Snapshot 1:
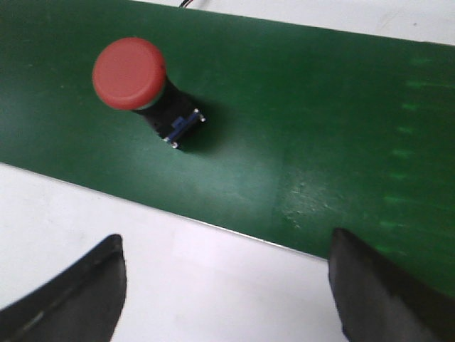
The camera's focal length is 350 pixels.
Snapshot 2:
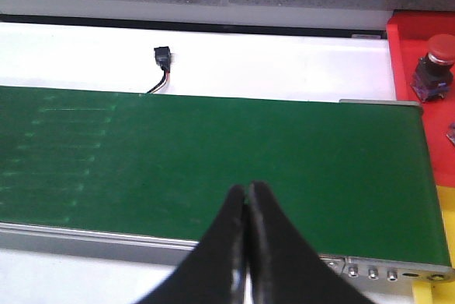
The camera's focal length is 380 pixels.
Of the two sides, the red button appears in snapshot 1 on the left.
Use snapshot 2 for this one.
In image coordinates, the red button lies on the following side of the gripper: right.
